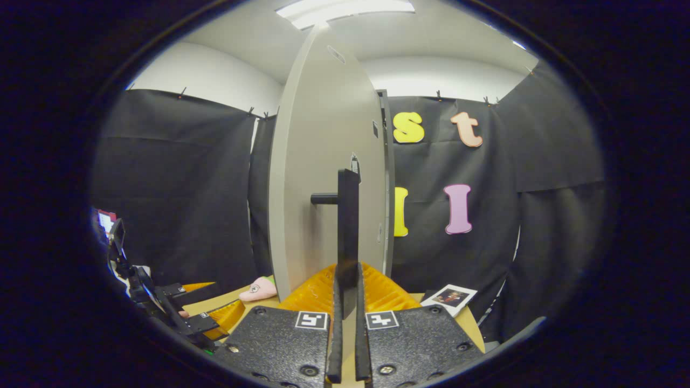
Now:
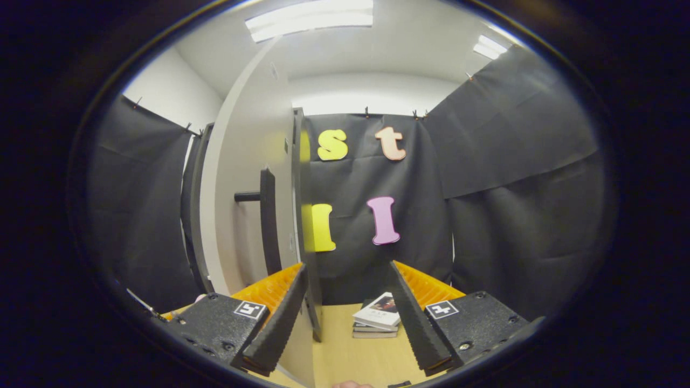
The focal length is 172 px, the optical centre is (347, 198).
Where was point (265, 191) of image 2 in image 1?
moved
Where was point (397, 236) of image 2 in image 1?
[469, 226]
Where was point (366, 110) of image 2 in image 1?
[438, 93]
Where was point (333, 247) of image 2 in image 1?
[405, 232]
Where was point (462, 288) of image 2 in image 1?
[513, 289]
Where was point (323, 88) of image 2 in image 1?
[389, 69]
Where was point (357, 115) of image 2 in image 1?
[430, 98]
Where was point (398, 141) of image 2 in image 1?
[474, 127]
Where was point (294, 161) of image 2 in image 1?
[387, 143]
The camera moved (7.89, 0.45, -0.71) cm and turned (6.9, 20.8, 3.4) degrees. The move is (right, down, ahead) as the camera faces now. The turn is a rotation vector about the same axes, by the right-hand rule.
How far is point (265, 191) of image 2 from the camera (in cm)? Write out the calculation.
Match in image 1: it moved, so can't triangulate
Depth by eye ≈ 12.3 cm
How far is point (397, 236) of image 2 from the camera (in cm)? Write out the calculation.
Match in image 1: (469, 226)
Lens distortion: too large to triangulate
Depth by eye ≈ 83.3 cm
